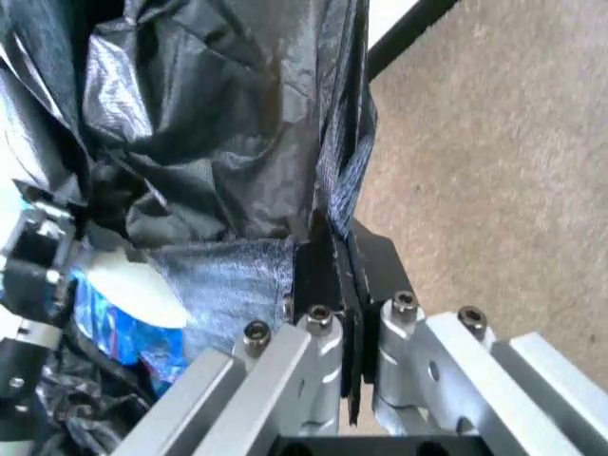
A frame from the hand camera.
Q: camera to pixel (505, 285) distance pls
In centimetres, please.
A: 42.4 cm
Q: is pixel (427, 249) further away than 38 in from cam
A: No
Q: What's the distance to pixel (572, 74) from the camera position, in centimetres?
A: 40.7 cm
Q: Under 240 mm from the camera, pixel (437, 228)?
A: No
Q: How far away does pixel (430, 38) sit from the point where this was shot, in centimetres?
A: 54.5 cm
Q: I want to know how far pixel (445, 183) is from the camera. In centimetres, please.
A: 49.9 cm
